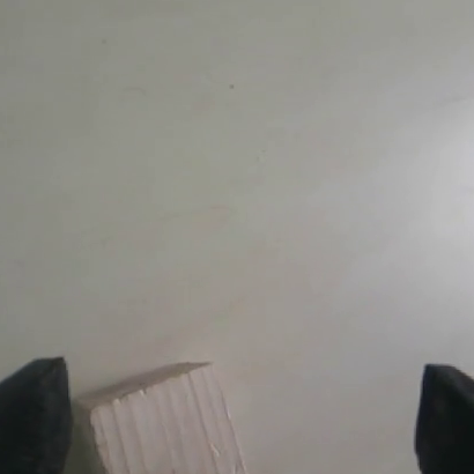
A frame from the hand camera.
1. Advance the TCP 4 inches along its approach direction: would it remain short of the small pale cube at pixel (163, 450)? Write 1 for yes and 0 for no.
0
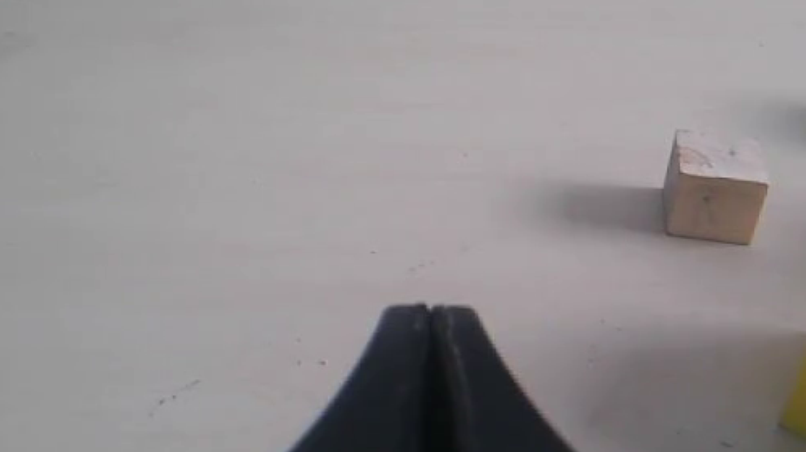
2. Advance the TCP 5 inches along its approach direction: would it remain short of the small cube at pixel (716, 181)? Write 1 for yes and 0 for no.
1
